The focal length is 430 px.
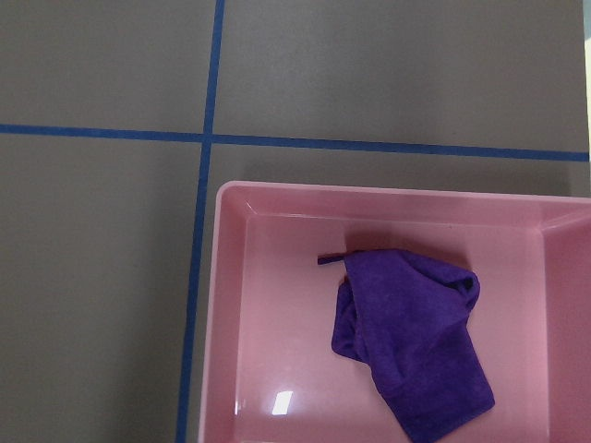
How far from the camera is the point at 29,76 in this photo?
474 mm

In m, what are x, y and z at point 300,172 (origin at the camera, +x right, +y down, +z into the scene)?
(0.004, -0.051, 0.452)

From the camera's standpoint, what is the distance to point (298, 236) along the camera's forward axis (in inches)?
17.21

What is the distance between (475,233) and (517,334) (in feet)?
0.348

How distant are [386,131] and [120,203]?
11.51 inches

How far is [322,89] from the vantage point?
463mm

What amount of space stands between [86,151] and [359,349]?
0.350 m

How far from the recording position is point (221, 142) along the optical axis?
45.8 centimetres

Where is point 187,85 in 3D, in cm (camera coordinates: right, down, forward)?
(-11.9, -14.8, 46.8)

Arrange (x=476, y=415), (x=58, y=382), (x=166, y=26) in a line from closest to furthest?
(x=476, y=415) → (x=58, y=382) → (x=166, y=26)

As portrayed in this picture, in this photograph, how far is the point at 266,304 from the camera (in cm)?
42.9

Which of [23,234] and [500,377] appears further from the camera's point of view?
[23,234]

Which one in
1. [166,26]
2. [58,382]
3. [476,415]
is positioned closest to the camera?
[476,415]

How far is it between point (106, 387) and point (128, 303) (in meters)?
0.085

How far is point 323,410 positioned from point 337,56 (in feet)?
1.207

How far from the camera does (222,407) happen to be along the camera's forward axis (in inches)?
14.54

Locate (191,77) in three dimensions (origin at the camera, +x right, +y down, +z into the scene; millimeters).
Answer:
(-115, -157, 469)

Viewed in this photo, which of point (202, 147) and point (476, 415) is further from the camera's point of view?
point (202, 147)

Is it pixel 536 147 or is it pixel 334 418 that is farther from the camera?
pixel 536 147

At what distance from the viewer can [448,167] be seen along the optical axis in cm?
44.7

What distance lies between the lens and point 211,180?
1.486 ft

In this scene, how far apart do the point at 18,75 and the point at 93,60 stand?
8.7cm

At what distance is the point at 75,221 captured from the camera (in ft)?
1.479
